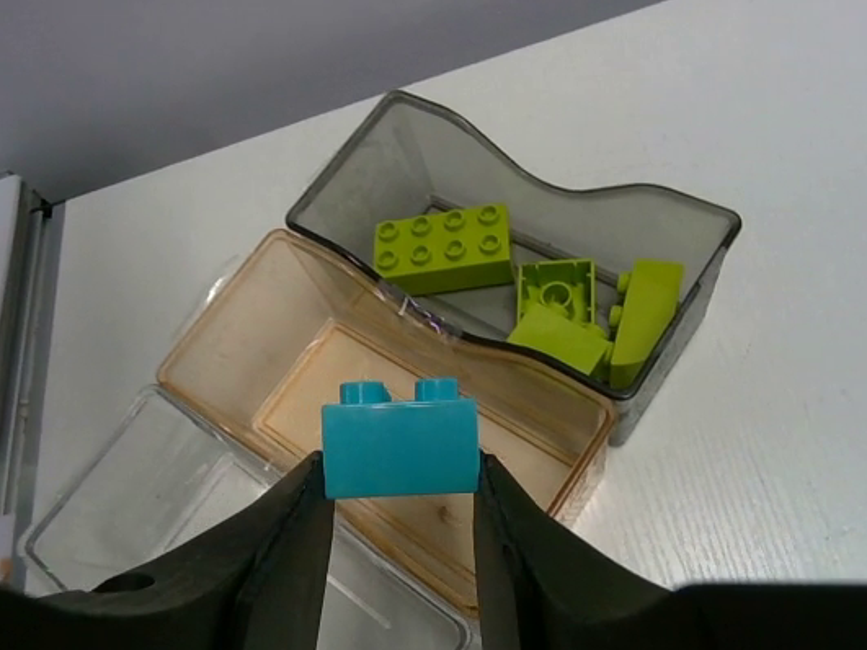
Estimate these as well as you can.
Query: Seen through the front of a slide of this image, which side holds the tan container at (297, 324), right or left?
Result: Left.
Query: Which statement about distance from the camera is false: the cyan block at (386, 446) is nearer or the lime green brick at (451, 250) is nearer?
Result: The lime green brick is nearer.
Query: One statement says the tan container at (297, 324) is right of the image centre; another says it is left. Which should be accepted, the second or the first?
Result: The second.
